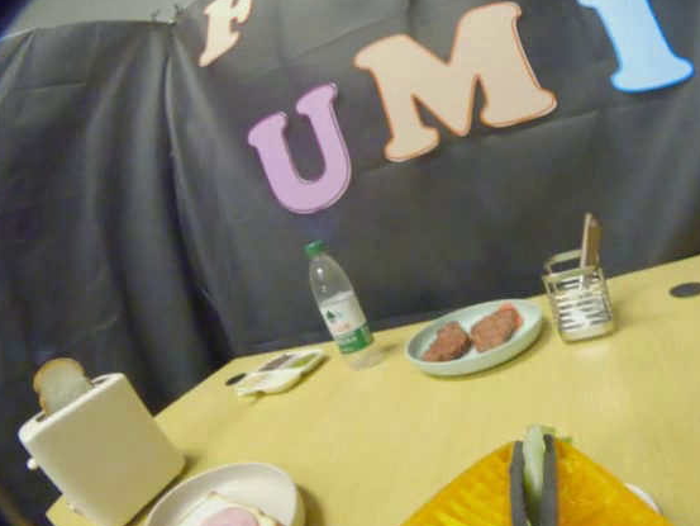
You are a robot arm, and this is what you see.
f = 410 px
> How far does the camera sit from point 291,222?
around 107.3 centimeters
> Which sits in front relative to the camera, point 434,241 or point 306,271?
point 434,241
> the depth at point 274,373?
around 77.2 centimeters
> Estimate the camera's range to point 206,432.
around 63.1 centimeters
